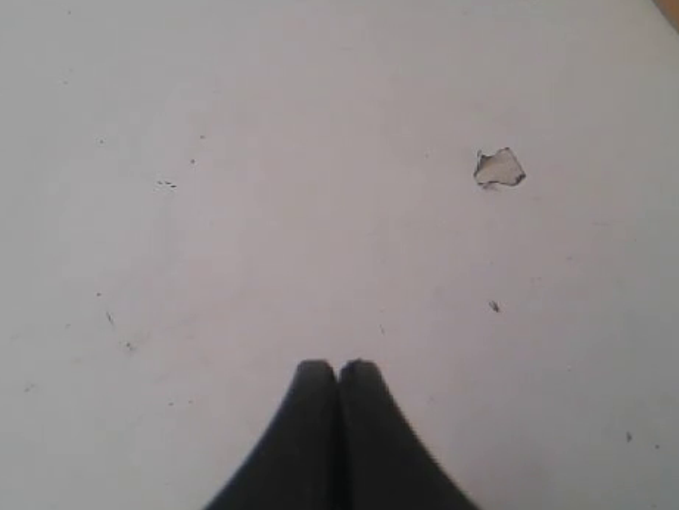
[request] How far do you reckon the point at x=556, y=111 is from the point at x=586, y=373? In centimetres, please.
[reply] about 13.3 cm
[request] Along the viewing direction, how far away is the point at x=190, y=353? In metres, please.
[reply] about 0.257 m
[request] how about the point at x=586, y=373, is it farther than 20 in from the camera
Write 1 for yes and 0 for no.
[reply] 0
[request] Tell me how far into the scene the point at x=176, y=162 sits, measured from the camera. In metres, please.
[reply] about 0.319 m
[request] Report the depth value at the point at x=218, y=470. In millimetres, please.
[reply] about 229 mm
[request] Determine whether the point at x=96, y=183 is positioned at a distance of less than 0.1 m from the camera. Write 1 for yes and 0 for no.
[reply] 0
